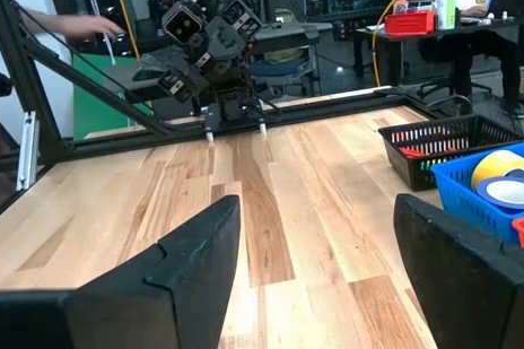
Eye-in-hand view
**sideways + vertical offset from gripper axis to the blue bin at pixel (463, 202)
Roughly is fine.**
0.16 meters to the right and 0.12 meters down

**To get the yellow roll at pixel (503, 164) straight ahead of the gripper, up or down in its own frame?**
down

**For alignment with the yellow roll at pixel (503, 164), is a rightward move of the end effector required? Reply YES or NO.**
YES

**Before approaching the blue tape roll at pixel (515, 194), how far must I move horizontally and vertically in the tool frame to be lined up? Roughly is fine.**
0.20 meters to the right and 0.10 meters down

